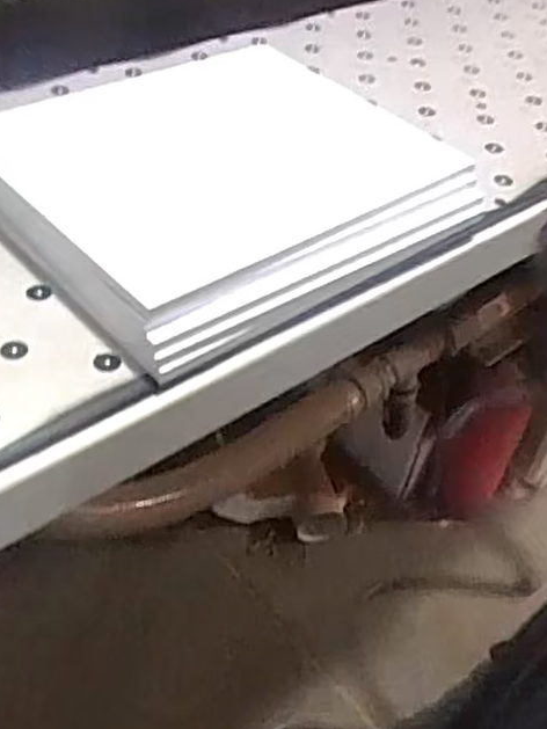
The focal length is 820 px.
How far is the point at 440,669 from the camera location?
1.602 metres

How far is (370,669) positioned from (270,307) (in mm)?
1187

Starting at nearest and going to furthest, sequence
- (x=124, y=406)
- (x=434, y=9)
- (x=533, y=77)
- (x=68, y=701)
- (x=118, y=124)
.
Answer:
(x=124, y=406), (x=118, y=124), (x=533, y=77), (x=434, y=9), (x=68, y=701)

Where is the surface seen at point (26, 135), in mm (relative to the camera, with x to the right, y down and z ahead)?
(-239, -221, 778)

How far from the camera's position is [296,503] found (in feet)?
5.192

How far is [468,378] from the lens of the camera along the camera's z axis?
1.453 meters

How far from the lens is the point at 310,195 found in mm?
945

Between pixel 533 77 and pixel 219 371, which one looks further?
pixel 533 77

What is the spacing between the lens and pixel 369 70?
40.60 inches

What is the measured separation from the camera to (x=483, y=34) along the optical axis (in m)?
1.150

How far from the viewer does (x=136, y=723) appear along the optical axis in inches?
60.65

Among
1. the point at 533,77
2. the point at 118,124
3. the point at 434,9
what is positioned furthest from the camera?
the point at 434,9

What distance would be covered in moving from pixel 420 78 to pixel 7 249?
0.593 metres

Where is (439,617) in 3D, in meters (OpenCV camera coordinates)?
(0.327, 0.499, 1.629)

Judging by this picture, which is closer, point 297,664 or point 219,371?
point 219,371

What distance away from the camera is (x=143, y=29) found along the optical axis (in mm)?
961

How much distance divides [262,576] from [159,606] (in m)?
0.209

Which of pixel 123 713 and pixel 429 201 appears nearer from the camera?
pixel 429 201

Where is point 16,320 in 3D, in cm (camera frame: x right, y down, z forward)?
(-20.0, -3.4, 62.6)

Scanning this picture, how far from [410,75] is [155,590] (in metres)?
1.036

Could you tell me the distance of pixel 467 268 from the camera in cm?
82.1

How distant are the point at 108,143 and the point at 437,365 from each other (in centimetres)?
70.7

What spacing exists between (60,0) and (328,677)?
1.308 m
